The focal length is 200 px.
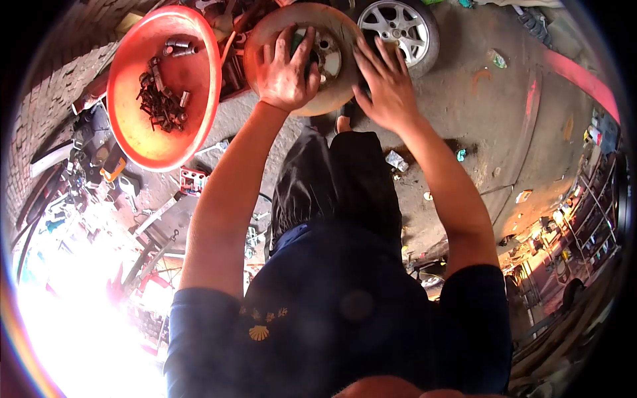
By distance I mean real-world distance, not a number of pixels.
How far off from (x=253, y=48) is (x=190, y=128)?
0.252 metres

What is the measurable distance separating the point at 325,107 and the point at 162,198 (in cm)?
202.5

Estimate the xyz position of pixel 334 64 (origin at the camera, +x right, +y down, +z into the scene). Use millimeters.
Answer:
(32, -249, 316)

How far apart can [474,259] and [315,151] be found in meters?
0.648

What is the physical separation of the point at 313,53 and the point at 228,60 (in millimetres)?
234

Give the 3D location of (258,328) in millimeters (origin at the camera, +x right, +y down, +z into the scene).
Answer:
(-66, 146, 188)

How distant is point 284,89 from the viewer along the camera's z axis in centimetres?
31.7

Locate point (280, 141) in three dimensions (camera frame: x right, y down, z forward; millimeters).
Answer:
(-243, -375, 1284)

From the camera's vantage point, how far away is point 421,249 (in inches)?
87.24

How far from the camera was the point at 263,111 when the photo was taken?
1.100 feet

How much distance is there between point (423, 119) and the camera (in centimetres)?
32.7

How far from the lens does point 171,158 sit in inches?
14.74

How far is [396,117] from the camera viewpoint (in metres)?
0.325

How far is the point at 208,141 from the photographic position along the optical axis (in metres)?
1.281

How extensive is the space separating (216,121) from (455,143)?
1.719 metres

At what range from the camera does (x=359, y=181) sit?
0.622 metres

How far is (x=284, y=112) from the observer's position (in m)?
0.358
